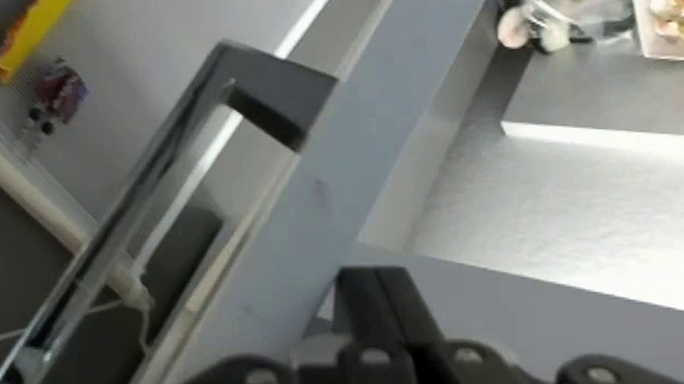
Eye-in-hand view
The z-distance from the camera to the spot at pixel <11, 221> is 43.9 centimeters.
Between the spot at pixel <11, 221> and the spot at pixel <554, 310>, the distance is 30.0 centimeters.
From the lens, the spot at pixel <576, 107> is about 92.9 centimeters away.
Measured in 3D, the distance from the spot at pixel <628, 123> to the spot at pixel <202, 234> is 51.8 centimeters.
